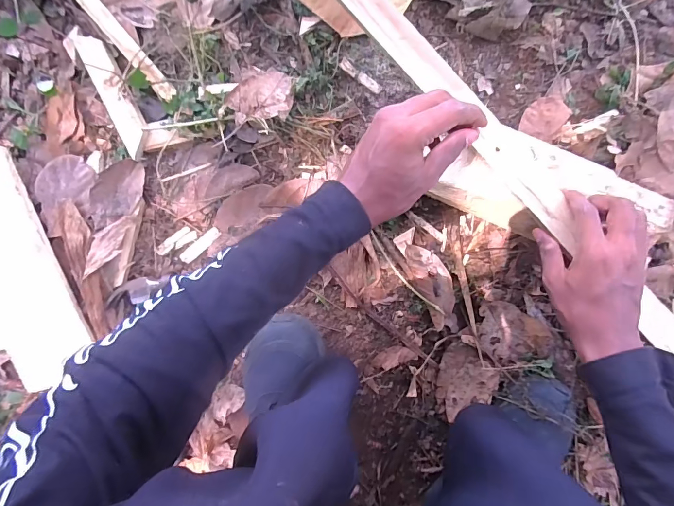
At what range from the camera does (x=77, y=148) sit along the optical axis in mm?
517

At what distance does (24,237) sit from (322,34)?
0.45 m

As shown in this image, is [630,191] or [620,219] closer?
[620,219]

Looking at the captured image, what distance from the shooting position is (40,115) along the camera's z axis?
0.52 meters

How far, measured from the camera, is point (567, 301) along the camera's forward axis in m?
0.34

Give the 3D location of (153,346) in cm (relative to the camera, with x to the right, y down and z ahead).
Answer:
(-12.1, 6.2, 26.4)

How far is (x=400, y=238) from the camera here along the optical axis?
18.54 inches

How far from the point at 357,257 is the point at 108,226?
0.31 meters

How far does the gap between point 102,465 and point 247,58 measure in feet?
1.41

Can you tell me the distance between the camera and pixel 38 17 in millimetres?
497

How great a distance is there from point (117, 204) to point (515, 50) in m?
0.52

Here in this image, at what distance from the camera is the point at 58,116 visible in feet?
1.68

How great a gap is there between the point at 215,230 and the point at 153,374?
28.0 cm

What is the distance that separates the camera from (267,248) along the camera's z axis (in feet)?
0.99

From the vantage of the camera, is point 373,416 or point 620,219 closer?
point 620,219

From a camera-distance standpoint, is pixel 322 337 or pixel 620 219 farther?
pixel 322 337

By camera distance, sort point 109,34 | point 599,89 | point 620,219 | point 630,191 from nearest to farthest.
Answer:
point 620,219 → point 630,191 → point 599,89 → point 109,34

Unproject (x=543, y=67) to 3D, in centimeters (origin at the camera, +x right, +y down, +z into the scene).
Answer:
(23.9, -21.4, 43.5)

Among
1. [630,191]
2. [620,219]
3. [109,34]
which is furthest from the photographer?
[109,34]

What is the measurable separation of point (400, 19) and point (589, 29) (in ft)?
0.72

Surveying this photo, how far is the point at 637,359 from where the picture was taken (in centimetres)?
31.9

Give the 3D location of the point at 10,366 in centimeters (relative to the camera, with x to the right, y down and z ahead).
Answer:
(-44.8, 15.6, 55.9)

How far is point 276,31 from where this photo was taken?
0.46m
